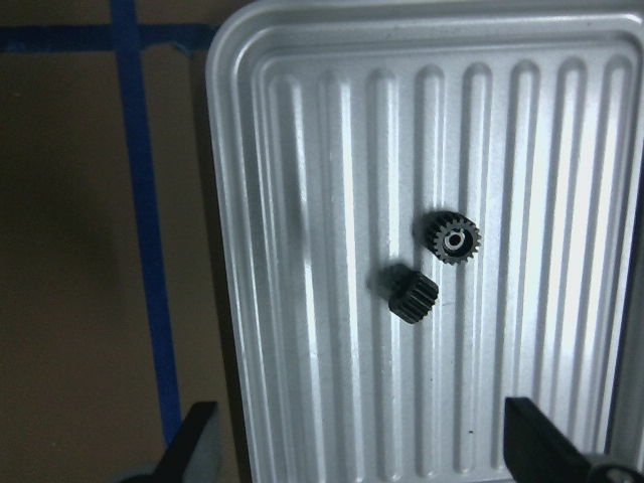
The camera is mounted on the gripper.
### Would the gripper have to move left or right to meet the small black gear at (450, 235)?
right

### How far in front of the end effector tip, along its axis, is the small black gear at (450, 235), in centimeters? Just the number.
5.3

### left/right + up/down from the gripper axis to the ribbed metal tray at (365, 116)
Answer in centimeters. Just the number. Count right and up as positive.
[0.6, 10.6]

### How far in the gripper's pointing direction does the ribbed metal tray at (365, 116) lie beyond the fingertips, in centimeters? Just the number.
4.9

